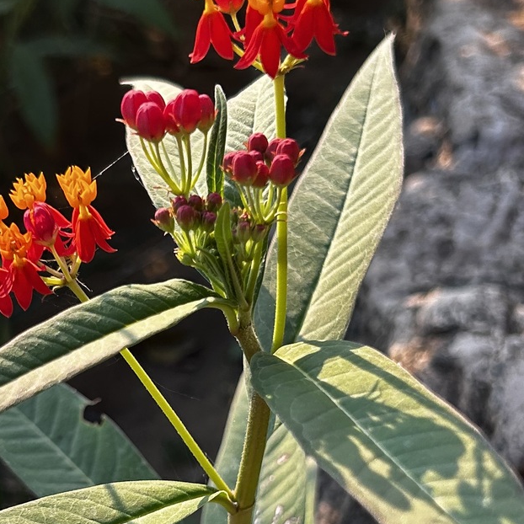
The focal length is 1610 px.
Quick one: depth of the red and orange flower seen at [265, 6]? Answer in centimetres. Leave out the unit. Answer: 30.4
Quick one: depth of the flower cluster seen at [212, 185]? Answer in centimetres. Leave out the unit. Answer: 29.7
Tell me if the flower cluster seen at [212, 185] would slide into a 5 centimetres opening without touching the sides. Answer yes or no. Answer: Yes
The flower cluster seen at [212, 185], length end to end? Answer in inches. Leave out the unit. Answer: 1.7
